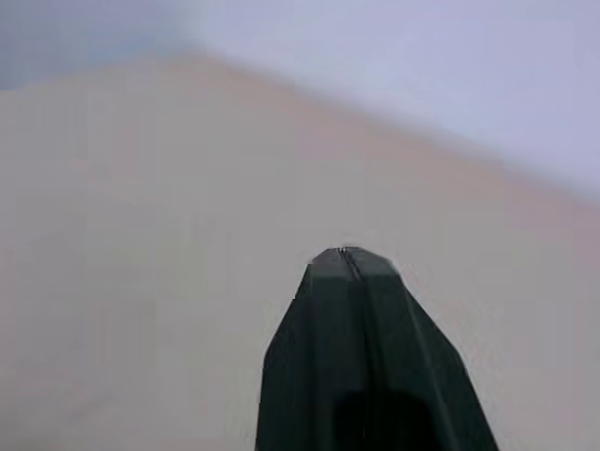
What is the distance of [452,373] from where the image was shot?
66mm

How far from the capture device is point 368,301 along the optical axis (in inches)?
2.81

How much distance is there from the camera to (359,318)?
0.07m

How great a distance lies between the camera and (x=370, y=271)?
0.254 ft

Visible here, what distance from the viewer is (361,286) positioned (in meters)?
0.07

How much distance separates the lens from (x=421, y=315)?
0.237ft

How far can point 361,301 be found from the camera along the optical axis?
0.07m

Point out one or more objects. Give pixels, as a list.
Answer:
- white wall (436, 49)

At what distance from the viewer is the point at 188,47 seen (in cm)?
85.7
